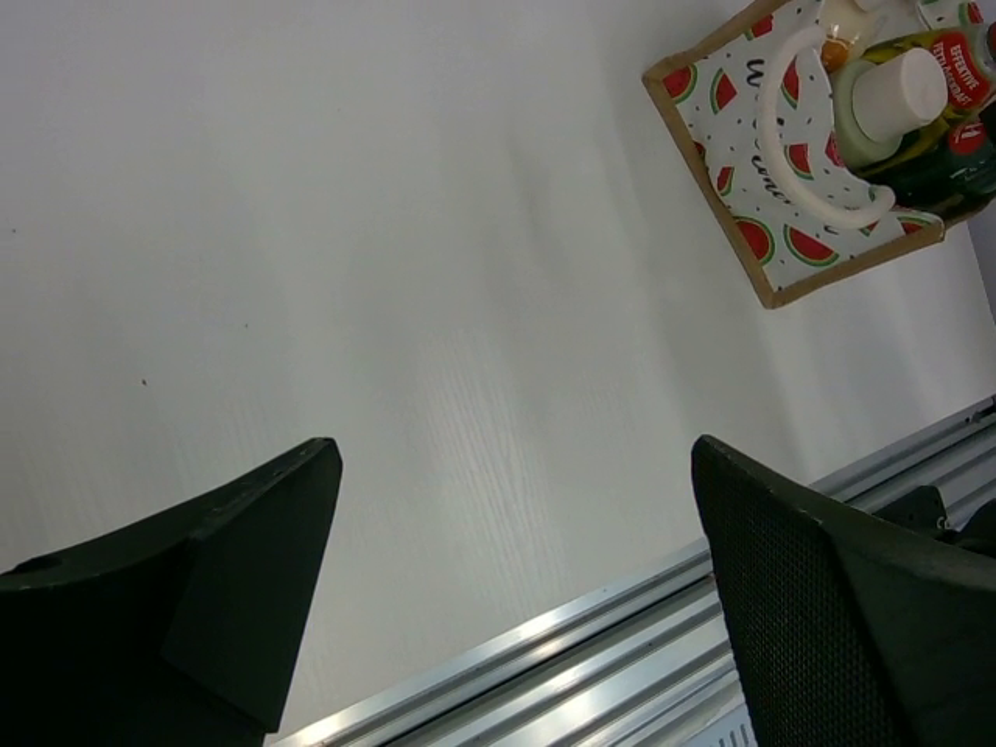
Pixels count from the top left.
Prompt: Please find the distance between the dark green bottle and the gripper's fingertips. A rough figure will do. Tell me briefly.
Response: 41 centimeters from the fingertips.

